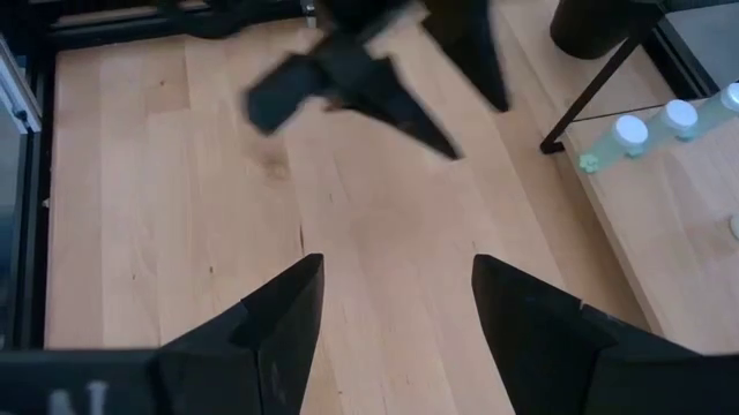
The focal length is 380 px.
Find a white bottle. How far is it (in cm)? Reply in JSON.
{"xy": [621, 140], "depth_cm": 30.7}
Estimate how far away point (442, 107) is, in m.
0.431
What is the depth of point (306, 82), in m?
0.162
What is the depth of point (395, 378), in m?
0.326
